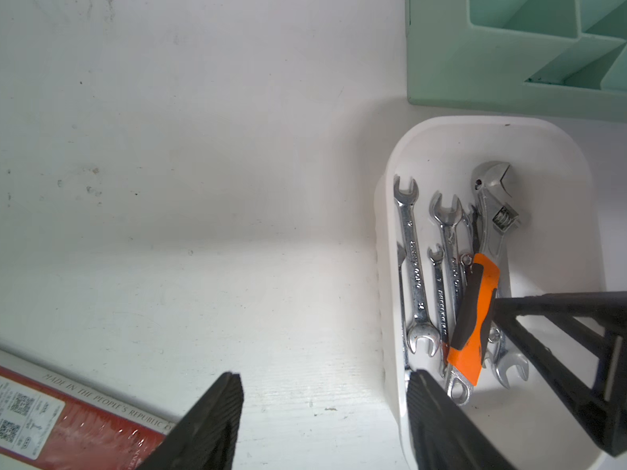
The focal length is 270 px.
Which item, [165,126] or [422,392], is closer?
[422,392]

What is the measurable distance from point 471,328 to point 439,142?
0.15 m

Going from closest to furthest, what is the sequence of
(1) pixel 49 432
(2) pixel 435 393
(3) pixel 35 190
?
(2) pixel 435 393 < (1) pixel 49 432 < (3) pixel 35 190

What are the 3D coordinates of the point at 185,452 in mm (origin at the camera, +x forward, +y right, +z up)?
(63, -29, -47)

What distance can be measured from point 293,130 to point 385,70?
0.11m

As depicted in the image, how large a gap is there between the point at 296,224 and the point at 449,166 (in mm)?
153

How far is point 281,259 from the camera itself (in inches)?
9.22

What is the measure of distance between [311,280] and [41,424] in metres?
0.21

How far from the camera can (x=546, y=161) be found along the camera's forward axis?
0.21 meters

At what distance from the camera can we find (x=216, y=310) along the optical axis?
0.23 metres

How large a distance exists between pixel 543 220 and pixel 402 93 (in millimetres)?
166

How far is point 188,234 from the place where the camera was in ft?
0.76

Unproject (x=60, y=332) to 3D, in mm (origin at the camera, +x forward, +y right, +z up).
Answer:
(219, -196, -71)

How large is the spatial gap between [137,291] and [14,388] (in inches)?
3.63

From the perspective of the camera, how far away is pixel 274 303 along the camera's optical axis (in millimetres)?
232

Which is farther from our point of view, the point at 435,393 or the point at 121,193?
the point at 121,193

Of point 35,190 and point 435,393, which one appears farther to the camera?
point 35,190

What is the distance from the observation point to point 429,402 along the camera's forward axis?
0.08 meters

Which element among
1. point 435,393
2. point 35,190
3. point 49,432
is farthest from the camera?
point 35,190

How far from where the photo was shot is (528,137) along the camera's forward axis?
0.20 metres

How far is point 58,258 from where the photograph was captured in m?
0.22

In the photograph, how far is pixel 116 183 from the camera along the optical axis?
0.750 feet

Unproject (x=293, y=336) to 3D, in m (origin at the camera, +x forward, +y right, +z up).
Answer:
(0.231, -0.016, -0.082)
